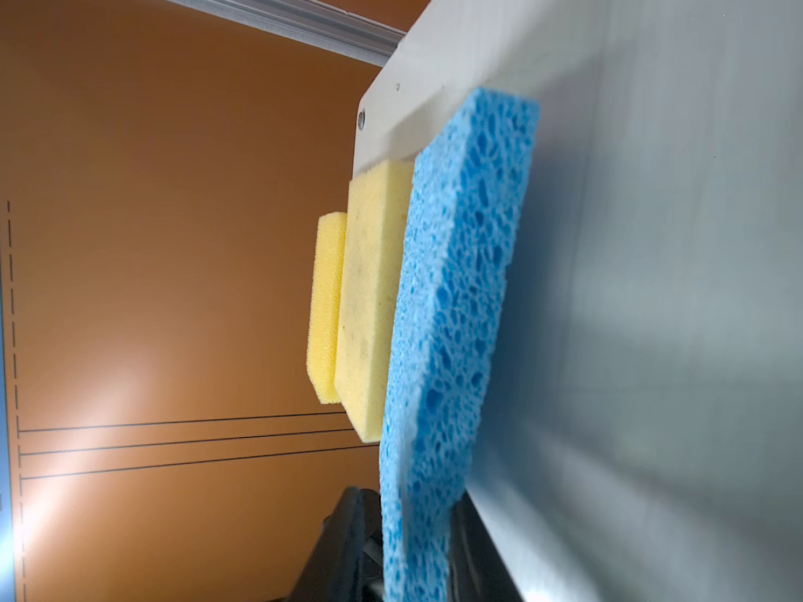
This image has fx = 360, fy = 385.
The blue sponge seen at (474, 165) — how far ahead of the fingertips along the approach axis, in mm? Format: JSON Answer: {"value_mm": 15}
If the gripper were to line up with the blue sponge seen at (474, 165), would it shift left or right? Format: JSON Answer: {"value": "right"}
